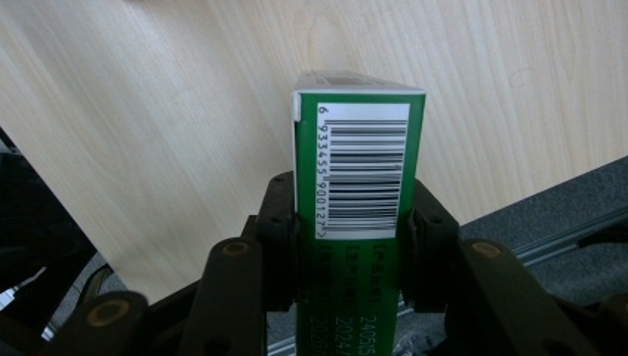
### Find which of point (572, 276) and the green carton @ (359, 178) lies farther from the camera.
Point (572, 276)

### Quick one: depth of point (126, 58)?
9.4 inches

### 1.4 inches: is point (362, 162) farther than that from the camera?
Yes

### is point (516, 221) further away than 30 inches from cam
Yes

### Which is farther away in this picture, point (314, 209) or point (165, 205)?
Point (165, 205)

